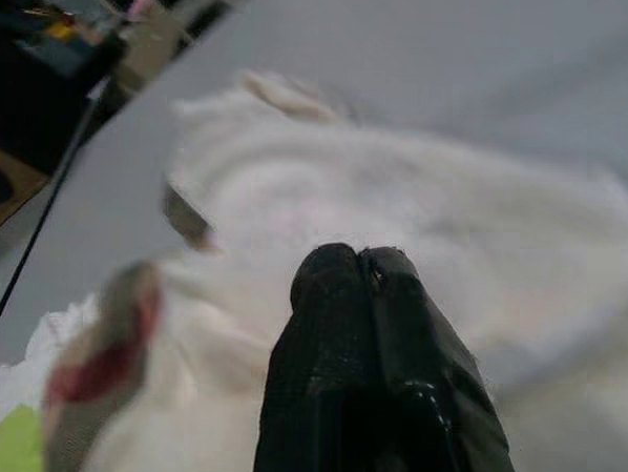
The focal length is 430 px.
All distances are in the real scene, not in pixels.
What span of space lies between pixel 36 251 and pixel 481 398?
2.254ft

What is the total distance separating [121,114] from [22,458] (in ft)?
2.16

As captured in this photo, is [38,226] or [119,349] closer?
[119,349]

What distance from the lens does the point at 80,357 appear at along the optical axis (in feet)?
0.62

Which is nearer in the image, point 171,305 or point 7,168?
point 171,305

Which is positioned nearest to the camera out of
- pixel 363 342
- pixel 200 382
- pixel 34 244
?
pixel 363 342

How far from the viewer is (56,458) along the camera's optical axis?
166 mm

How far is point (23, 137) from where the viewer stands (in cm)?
78.9

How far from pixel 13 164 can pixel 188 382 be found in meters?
0.82

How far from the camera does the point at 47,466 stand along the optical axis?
0.17m

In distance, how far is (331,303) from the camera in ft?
0.23

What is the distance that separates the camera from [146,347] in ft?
0.57

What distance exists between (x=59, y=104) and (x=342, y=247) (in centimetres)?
96.0

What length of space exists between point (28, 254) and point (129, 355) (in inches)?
23.01

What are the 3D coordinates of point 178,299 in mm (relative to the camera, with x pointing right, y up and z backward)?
(-54, -25, -170)

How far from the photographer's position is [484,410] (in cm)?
6.1

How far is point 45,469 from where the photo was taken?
16.8 centimetres

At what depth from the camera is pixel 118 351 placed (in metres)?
0.18

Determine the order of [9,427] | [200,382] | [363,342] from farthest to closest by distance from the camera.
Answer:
[9,427]
[200,382]
[363,342]

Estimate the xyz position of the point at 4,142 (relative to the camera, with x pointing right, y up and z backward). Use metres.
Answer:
(-0.551, 0.167, -0.764)

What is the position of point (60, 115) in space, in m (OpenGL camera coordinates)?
(-0.506, 0.241, -0.853)

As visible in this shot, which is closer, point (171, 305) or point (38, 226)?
point (171, 305)

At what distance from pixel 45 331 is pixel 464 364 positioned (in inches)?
15.11
